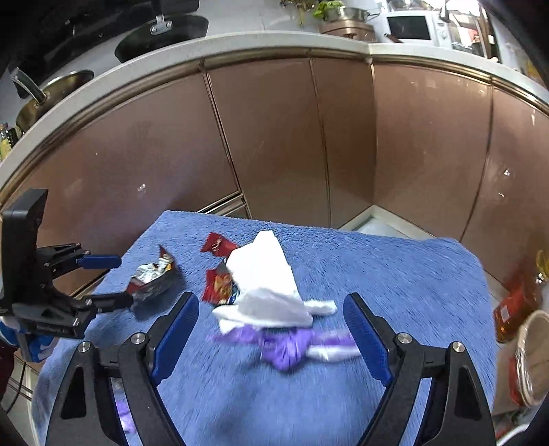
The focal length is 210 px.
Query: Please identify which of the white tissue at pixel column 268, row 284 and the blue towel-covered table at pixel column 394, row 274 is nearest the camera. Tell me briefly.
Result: The white tissue, it seems.
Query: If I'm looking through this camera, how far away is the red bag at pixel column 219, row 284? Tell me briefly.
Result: Looks like 19.5 cm.
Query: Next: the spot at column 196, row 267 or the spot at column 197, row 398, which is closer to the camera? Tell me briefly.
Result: Going with the spot at column 197, row 398.
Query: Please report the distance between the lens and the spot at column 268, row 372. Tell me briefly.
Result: 15.9 cm.
